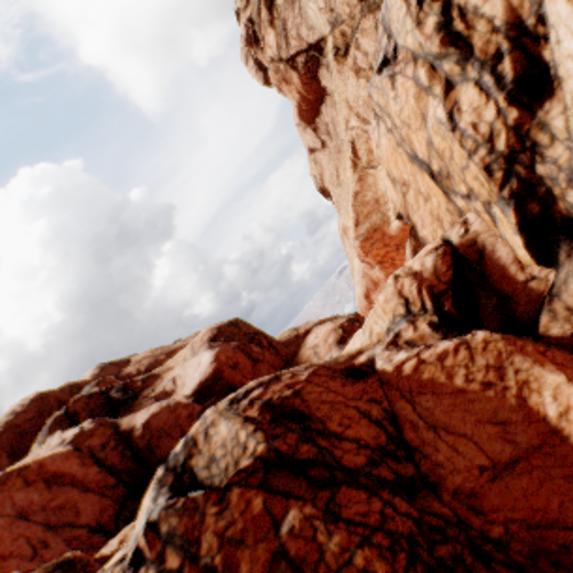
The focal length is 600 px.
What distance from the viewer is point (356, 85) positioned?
1045 inches

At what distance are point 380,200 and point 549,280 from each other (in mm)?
15775

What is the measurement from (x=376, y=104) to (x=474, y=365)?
9.15 meters

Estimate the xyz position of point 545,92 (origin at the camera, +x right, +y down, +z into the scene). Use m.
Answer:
(5.42, -4.03, 11.40)

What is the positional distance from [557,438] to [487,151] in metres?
6.05

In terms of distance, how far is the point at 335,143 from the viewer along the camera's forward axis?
112 feet

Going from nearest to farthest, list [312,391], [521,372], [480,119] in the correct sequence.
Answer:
[521,372] → [312,391] → [480,119]

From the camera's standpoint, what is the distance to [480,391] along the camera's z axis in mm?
10158

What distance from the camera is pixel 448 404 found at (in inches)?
404

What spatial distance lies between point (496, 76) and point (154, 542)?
10.6m

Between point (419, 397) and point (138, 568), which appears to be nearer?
point (138, 568)

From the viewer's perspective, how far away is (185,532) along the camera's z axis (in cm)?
971

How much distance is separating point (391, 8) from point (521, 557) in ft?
44.3

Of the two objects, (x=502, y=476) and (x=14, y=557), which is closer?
(x=502, y=476)

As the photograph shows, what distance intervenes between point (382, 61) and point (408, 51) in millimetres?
2461

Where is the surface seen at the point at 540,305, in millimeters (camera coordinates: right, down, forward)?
(5236, 371, 11806)

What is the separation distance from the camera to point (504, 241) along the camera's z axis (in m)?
12.8

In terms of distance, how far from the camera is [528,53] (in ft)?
38.1

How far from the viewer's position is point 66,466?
47879mm

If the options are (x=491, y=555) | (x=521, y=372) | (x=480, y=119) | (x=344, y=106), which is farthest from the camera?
(x=344, y=106)

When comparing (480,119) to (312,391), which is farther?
(480,119)

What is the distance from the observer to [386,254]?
92.2ft

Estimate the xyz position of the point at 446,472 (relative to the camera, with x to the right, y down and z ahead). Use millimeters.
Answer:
(2505, 2768, 9375)
